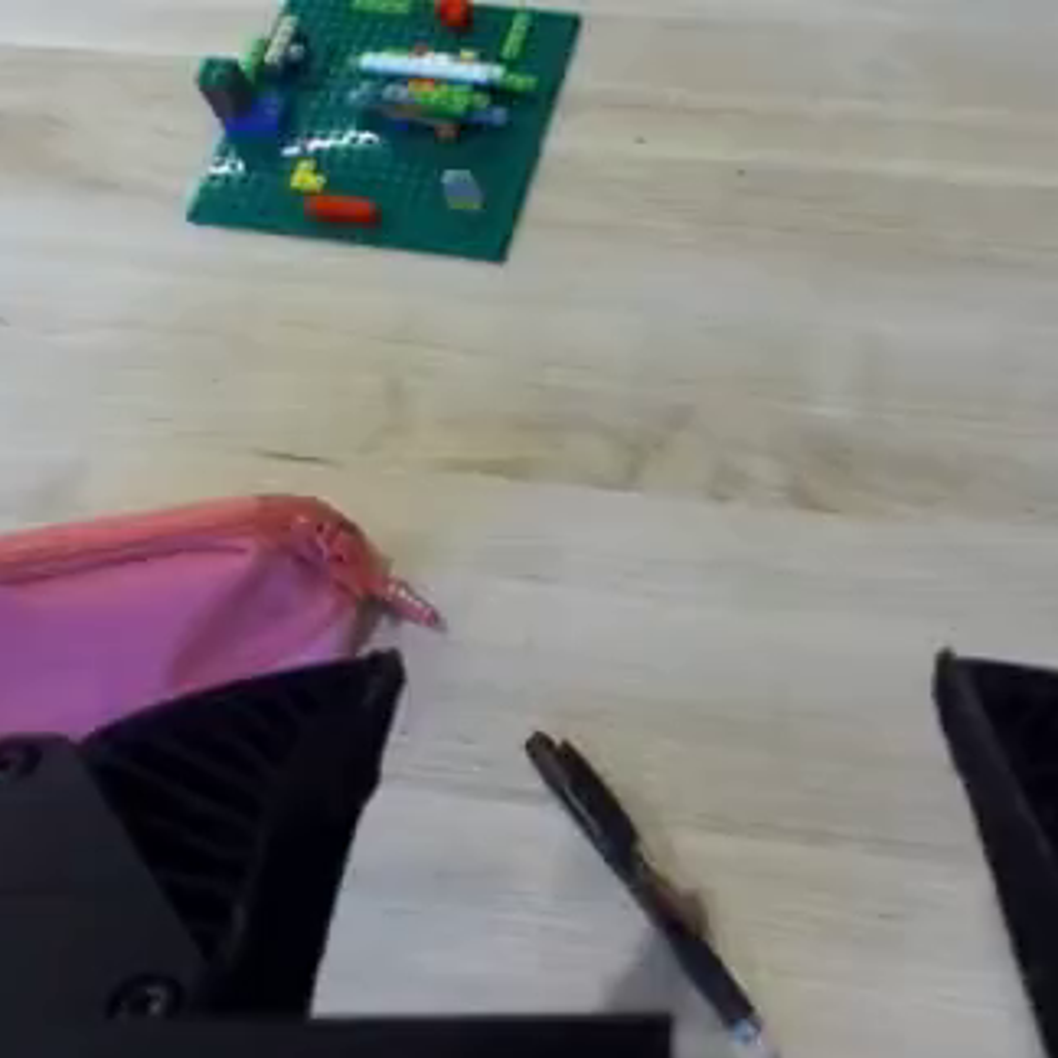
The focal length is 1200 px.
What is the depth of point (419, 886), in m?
0.439
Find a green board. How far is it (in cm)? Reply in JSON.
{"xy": [377, 158], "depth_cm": 58.2}
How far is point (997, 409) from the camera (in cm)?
50.5
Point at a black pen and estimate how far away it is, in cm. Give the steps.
Pixel: (566, 772)
Edge pixels: (538, 732), (769, 1048)
Size in pixels = sqrt((769 - 538)**2 + (1048 - 732)**2) = 391 px
Physical size ~ 13.9 cm
Distance = focal length * physical size / size in pixels = 1200 * 13.9 / 391 = 42.7 cm
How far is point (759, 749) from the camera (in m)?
0.452
